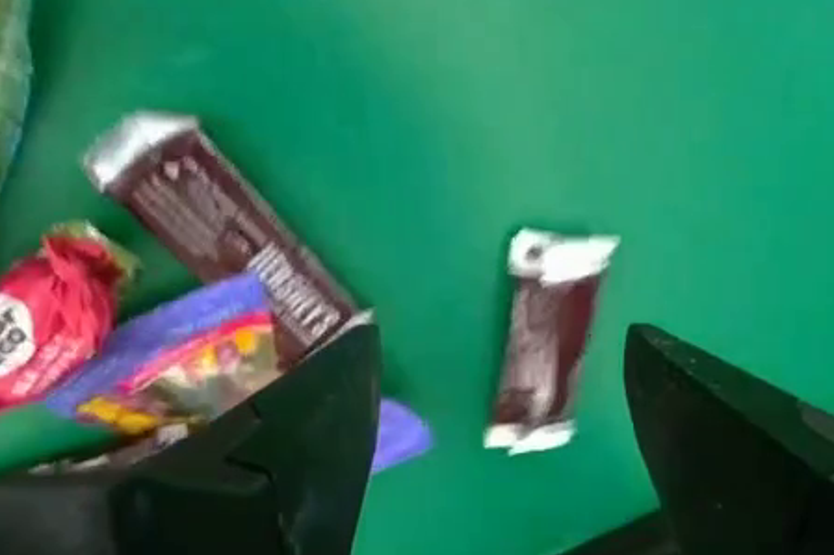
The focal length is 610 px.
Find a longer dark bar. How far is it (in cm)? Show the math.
Position in the image: (223, 236)
Edges: (184, 264), (261, 196)
Span in the image = √((261 - 184)² + (264 - 196)²) = 103 px
Physical span ≈ 2.7 cm
Distance from the camera = focal length × physical span / span in the image = 610 × 2.7 / 103 = 16.0 cm
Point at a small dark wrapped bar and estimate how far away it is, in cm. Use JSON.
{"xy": [539, 359], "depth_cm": 21.0}
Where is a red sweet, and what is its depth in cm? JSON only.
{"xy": [32, 322], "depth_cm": 14.1}
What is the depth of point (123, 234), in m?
0.160
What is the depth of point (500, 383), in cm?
21.0
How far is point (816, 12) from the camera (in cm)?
18.8
